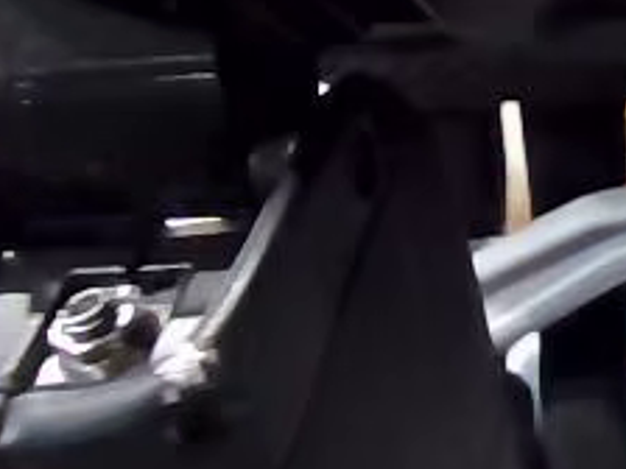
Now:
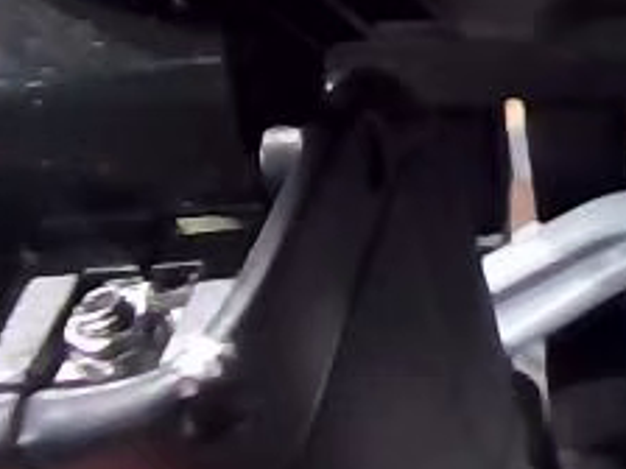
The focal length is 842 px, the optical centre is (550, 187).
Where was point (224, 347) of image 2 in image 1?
moved
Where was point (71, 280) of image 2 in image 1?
moved
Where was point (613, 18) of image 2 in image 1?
on the gripper
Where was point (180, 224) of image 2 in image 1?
moved
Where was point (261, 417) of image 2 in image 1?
on the gripper
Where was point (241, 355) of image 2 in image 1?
on the gripper
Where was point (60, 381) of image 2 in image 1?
on the gripper
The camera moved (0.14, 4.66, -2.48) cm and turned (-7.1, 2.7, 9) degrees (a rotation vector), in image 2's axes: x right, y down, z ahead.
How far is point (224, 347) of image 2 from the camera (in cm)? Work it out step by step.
In image 1: it moved, so can't triangulate
Depth by eye ≈ 4.7 cm
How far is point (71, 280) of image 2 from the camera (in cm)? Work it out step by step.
In image 1: it moved, so can't triangulate
Depth by eye ≈ 5.5 cm
